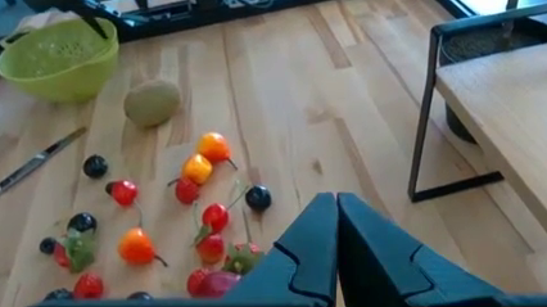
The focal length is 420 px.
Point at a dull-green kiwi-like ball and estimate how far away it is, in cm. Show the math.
Position in the image: (153, 99)
Opposite edges: (128, 115), (178, 90)
Size in pixels = sqrt((178 - 128)^2 + (115 - 90)^2) = 56 px
Physical size: about 6.6 cm
Depth = focal length * physical size / size in pixels = 420 * 6.6 / 56 = 49.5 cm
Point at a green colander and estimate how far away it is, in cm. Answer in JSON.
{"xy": [67, 54], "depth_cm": 59.3}
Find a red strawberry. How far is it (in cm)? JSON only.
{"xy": [195, 279], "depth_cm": 34.2}
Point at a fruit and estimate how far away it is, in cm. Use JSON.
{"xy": [95, 166], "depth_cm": 45.3}
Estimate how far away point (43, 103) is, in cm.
57.8
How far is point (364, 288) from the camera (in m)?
0.076
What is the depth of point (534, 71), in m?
0.286
